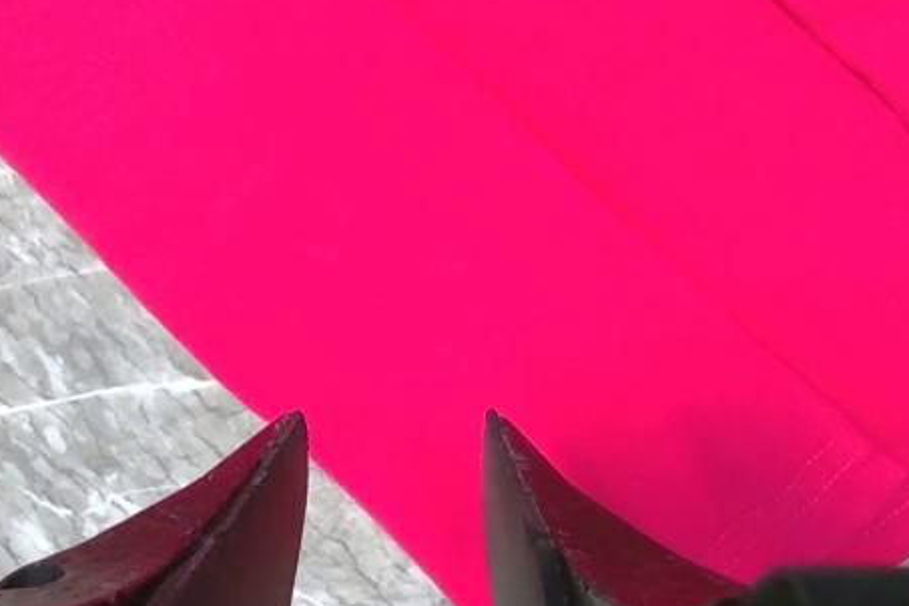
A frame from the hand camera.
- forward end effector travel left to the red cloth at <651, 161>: 8.5 cm.
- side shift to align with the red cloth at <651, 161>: Right: 6.5 cm.
